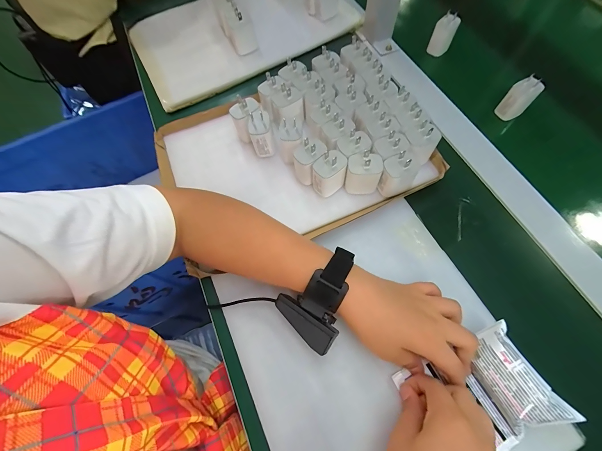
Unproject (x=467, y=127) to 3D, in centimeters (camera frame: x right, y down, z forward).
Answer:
(34.8, -20.5, 55.8)

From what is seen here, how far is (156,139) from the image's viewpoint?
15.48 inches

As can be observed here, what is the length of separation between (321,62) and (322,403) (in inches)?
17.51

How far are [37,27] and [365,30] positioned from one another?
0.67 metres

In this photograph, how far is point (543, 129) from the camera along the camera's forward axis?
1.833 ft

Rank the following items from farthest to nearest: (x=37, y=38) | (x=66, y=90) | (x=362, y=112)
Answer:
1. (x=66, y=90)
2. (x=37, y=38)
3. (x=362, y=112)

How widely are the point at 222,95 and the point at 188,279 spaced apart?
0.43 metres

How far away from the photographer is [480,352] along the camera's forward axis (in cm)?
26.3

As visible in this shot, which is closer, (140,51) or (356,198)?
(356,198)

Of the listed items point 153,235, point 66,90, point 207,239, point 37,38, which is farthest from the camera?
point 66,90

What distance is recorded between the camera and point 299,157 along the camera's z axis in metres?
0.33

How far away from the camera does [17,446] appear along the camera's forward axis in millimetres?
146

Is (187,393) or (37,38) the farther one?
(37,38)

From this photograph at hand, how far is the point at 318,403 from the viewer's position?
0.27 m

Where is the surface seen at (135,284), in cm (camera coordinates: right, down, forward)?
(-33.6, 12.0, 54.4)

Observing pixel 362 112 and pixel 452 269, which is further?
pixel 362 112

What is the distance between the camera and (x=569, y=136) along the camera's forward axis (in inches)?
21.54

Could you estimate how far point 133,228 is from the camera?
0.781 feet

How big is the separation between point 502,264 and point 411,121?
25.1 centimetres

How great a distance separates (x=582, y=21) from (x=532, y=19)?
0.405 ft

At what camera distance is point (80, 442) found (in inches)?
6.56

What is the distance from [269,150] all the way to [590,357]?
2.150 ft

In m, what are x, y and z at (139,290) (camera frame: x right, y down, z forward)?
(-0.345, 0.140, 0.571)
